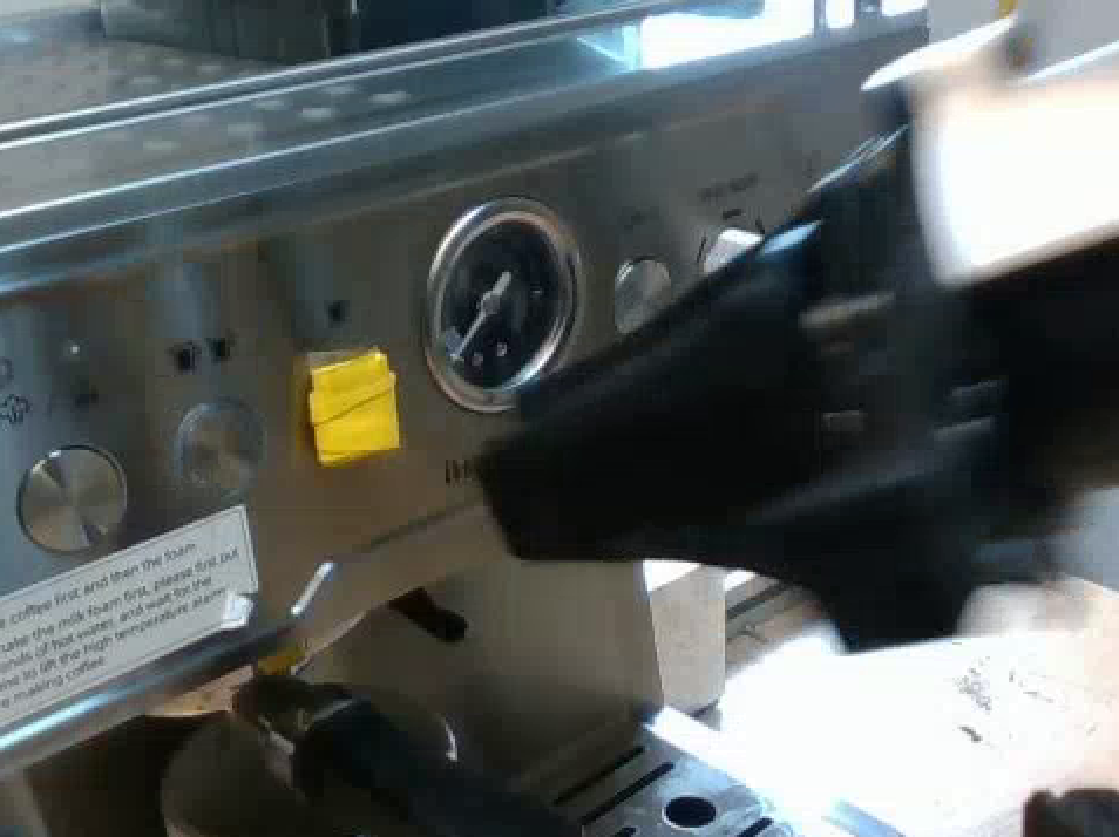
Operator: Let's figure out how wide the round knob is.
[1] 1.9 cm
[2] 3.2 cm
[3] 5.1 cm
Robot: 1
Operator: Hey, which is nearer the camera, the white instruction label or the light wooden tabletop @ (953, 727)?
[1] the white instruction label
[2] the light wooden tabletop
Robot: 1
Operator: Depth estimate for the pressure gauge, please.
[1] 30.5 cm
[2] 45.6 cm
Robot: 1
